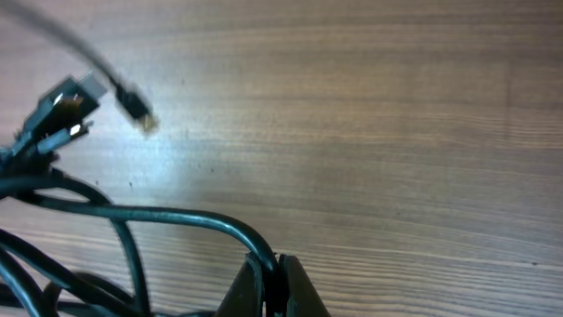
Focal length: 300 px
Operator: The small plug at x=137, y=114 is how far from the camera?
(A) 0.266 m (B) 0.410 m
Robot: (B)
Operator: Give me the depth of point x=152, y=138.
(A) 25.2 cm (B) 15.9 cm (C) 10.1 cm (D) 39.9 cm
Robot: (D)
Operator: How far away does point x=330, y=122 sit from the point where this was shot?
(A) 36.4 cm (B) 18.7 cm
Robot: (A)
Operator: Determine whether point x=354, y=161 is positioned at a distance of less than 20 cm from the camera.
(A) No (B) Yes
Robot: (A)
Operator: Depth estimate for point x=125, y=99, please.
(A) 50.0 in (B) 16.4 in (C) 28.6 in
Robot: (B)
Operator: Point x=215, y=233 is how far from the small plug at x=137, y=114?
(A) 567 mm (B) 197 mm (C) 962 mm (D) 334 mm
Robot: (B)
